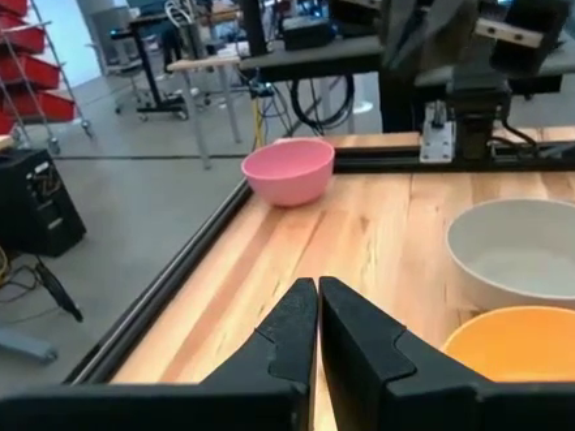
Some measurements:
The orange bowl near (x=524, y=343) - right of the hand or not?
Yes.

How much reach is still needed along the approach axis to get level with the orange bowl near (x=524, y=343)? In cm, please. Roughly is fine. Don't use digits.
Twenty centimetres.

